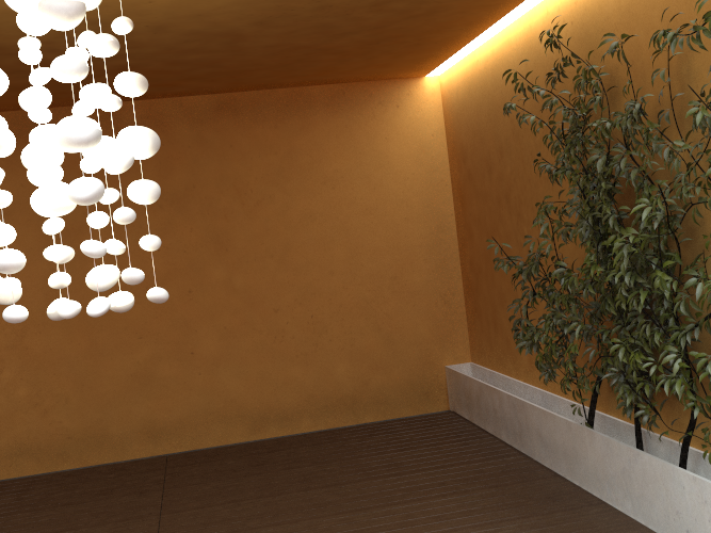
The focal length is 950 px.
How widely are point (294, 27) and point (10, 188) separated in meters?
3.23

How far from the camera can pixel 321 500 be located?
6.03 m

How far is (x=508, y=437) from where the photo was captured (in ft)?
22.6

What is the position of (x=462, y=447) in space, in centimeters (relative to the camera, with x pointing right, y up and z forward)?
(79, -134, 699)

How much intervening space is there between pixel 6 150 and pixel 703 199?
2.77 m

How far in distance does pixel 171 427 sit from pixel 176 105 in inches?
108

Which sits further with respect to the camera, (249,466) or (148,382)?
(148,382)

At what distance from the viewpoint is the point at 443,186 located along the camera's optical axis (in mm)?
8471

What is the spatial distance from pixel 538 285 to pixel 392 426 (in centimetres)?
285

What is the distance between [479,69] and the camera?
7.34 meters

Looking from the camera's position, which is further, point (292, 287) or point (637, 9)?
point (292, 287)

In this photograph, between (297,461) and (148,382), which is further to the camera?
(148,382)

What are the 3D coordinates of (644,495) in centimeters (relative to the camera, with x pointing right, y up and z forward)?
(147, -117, 479)

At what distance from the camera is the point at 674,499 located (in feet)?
14.7

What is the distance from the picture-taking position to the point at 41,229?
7890mm

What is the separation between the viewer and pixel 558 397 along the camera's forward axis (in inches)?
254

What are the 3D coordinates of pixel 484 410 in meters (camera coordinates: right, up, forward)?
(1.02, -1.14, 7.43)

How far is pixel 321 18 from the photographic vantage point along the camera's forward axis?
228 inches

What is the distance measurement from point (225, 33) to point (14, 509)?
3.66m

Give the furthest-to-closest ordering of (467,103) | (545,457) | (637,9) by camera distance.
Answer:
(467,103) → (545,457) → (637,9)

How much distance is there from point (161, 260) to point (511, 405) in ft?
10.6

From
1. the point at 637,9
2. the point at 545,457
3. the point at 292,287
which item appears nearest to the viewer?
the point at 637,9

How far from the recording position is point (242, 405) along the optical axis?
819cm
